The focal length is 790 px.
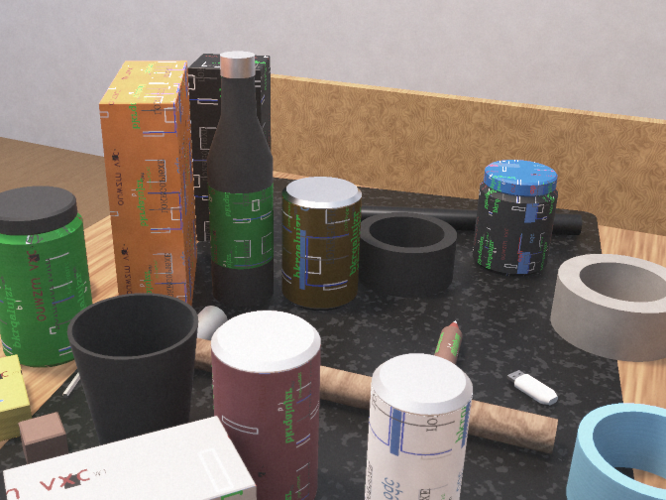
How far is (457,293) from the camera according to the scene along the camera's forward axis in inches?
30.78

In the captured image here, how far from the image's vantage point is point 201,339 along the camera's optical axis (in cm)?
64.3

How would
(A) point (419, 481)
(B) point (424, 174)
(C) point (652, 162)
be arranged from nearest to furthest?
(A) point (419, 481)
(C) point (652, 162)
(B) point (424, 174)

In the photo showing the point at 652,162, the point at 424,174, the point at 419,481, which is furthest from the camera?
the point at 424,174

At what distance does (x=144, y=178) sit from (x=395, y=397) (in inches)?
13.02

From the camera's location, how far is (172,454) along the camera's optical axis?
44.2cm

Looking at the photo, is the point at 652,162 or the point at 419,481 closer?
the point at 419,481

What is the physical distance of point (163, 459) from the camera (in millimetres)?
438

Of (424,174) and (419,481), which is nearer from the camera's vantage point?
(419,481)

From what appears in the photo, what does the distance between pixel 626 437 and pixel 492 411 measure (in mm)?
91

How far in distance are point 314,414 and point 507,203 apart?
382 millimetres

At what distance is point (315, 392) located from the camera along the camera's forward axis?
1.553 feet

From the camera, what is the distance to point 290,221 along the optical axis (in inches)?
28.02

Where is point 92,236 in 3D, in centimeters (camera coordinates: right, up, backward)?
(-27.2, 1.5, -88.0)

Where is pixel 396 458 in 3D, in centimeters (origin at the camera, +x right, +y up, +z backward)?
(3.3, -10.8, -40.9)

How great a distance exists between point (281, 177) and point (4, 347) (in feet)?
1.65

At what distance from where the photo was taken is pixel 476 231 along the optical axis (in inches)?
32.63

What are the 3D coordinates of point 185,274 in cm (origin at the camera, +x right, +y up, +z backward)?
(-12.8, -2.1, -68.0)

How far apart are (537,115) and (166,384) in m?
0.68

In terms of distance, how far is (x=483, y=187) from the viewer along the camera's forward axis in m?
0.81

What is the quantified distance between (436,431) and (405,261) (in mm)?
366

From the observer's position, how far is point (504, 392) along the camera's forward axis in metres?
0.63
